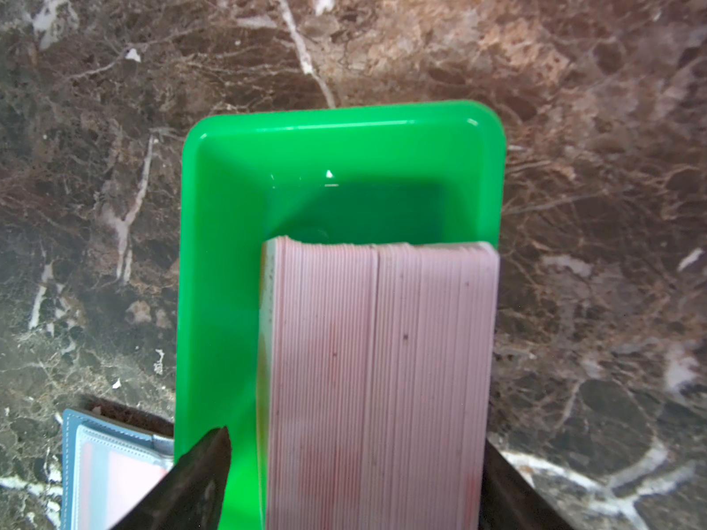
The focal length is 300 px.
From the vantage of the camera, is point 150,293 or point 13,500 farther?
point 13,500

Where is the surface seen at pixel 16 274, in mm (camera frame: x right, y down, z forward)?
(-201, 5, 166)

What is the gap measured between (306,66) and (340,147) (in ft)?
0.186

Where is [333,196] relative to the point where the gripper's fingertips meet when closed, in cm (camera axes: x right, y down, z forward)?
(-0.4, -8.0, 3.3)

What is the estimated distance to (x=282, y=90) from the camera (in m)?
0.133

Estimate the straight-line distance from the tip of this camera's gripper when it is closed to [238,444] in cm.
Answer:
4.3

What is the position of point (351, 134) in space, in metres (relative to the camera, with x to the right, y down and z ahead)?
(-0.001, -0.036, 0.090)

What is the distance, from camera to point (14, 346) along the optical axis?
0.167 meters

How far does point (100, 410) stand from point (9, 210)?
12.4cm

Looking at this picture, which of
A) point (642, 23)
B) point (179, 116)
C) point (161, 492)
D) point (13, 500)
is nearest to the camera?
point (161, 492)

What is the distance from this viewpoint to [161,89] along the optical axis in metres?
0.146

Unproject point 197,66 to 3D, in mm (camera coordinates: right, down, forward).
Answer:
(-75, -89, 141)

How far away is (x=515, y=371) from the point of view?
0.378 feet

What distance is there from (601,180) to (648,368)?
0.063 meters

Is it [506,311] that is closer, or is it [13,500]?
[506,311]

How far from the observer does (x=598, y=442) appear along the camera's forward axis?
0.110 m

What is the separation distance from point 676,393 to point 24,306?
311mm

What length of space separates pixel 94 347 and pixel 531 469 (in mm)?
215

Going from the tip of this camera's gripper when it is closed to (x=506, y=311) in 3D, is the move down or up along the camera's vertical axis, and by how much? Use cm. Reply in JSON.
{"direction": "up", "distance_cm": 3.6}

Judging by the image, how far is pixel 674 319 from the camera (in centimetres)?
10.6

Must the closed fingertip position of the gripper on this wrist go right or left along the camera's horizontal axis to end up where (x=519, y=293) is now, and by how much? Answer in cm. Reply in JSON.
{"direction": "right", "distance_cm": 6.6}

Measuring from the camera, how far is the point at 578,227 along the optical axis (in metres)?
0.112

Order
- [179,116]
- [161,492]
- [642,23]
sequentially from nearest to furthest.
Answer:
[161,492], [642,23], [179,116]

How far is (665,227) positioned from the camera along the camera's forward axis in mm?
107

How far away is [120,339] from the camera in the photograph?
152 mm

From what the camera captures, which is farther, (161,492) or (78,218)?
(78,218)

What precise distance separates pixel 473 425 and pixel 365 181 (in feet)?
0.284
